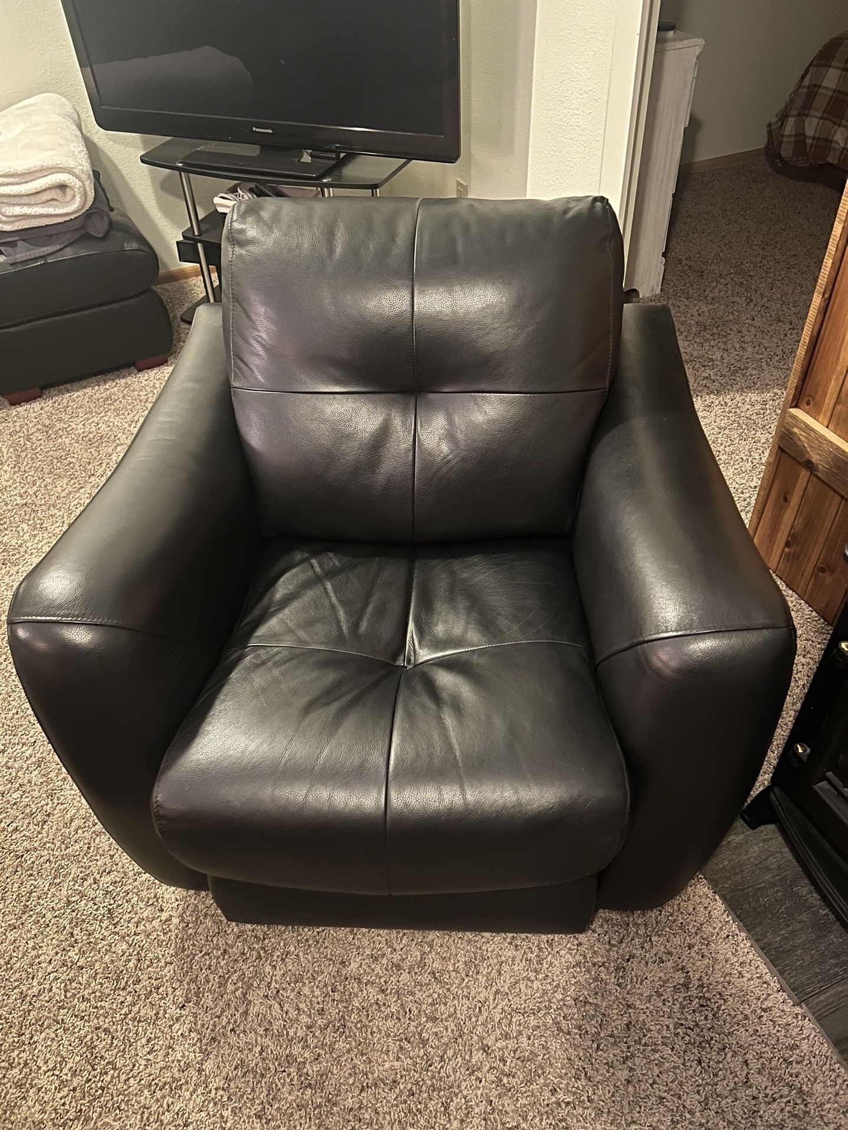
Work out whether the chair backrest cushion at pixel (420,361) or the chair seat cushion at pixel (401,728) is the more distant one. The chair backrest cushion
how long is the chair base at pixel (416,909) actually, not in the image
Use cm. 54 centimetres
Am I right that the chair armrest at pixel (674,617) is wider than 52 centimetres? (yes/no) No
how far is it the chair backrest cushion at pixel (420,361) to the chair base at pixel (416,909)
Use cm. 82 centimetres
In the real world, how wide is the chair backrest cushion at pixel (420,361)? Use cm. 60 centimetres
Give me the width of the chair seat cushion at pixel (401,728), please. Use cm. 59 centimetres
